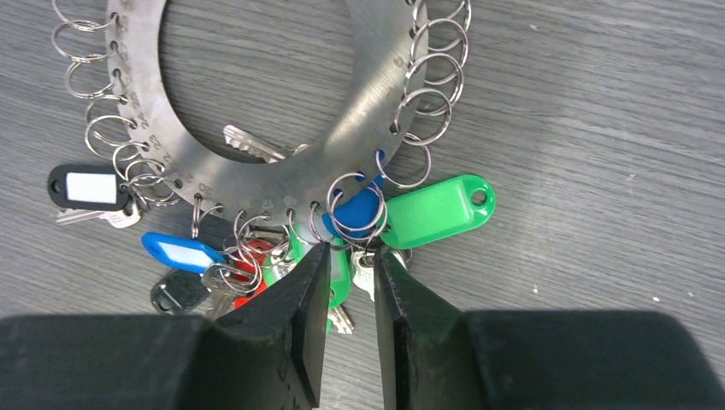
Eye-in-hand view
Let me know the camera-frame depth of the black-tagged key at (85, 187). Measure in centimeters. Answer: 17.9 centimeters.
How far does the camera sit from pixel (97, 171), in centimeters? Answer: 17.8 centimeters.
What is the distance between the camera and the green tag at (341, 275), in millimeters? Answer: 158 millimeters.
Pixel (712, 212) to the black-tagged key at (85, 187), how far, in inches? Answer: 10.5 inches.
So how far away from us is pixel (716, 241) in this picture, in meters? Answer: 0.135 meters.
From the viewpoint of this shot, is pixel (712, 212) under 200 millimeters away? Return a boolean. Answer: True
